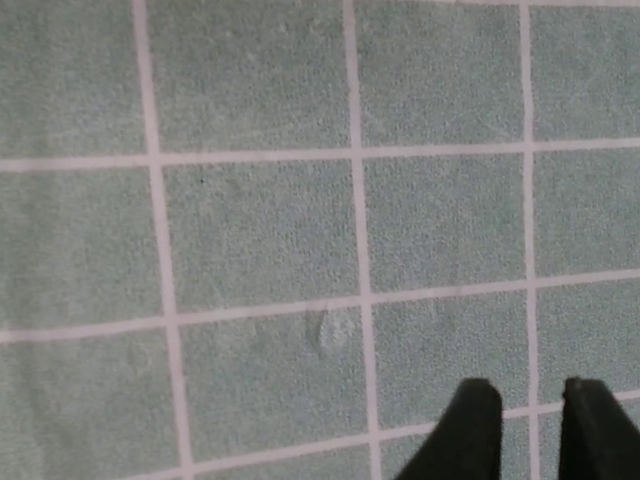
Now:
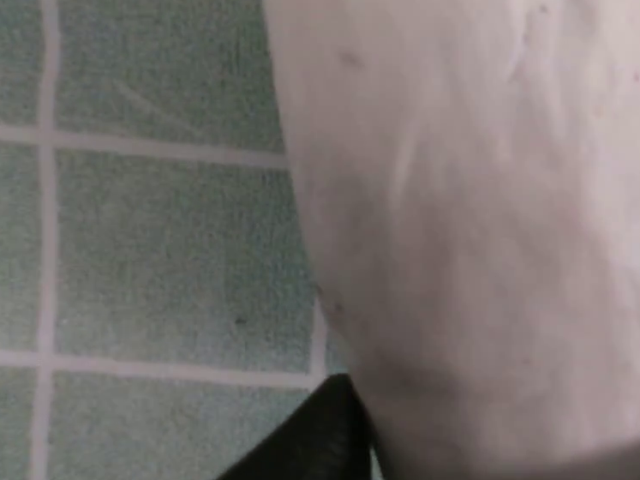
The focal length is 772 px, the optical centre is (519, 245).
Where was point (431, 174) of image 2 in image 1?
out of view
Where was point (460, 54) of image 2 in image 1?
out of view
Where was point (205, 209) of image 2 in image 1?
out of view
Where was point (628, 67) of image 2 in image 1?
out of view
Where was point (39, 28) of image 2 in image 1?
out of view
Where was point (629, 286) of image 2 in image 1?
out of view
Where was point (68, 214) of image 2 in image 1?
out of view
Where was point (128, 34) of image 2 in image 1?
out of view
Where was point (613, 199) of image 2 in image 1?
out of view
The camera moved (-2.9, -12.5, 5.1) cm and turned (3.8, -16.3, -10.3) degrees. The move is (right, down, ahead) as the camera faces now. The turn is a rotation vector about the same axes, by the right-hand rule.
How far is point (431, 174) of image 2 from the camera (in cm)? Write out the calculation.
In image 1: out of view, so can't triangulate
Depth by eye ≈ 8.4 cm
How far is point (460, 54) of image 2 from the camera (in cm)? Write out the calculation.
In image 1: out of view, so can't triangulate
Depth by eye ≈ 8.2 cm
